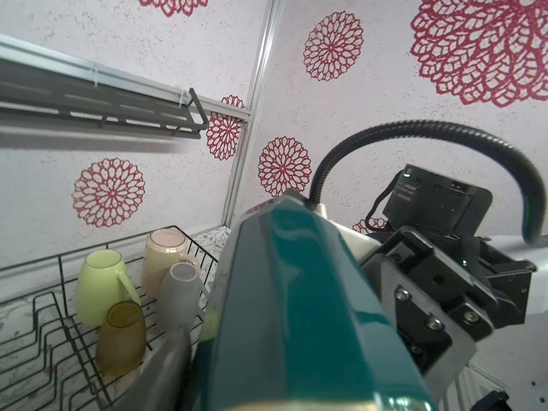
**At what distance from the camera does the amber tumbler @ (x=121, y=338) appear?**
Roughly 313 millimeters from the viewpoint.

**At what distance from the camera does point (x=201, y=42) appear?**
Roughly 579 millimeters from the viewpoint.

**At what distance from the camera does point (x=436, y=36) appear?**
Roughly 587 millimeters from the viewpoint.

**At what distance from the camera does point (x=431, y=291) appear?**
Roughly 168 millimeters from the viewpoint.

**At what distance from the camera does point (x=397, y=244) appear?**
Roughly 177 millimeters from the viewpoint.

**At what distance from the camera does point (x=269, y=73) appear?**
Roughly 798 millimeters from the viewpoint.

